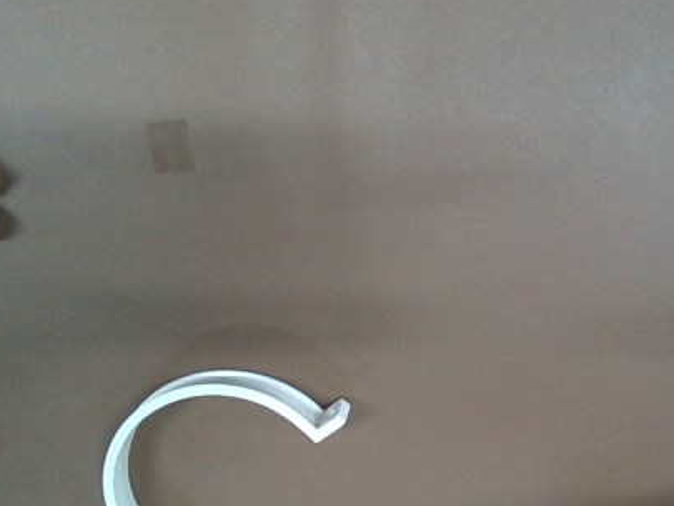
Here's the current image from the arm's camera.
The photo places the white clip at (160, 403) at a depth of forty-two centimetres.
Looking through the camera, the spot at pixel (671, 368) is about forty centimetres away.
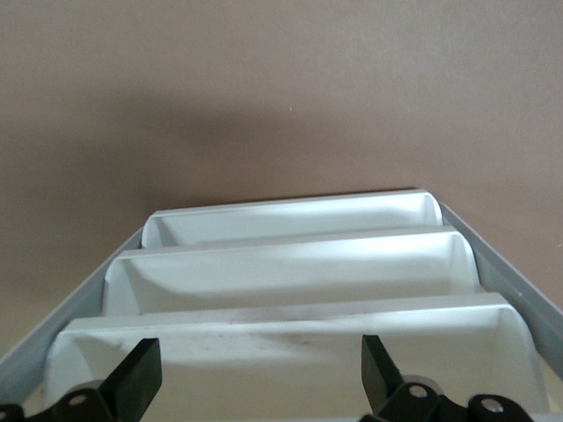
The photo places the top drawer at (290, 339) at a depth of eighteen centimetres.
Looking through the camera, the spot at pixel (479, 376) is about nineteen centimetres away.
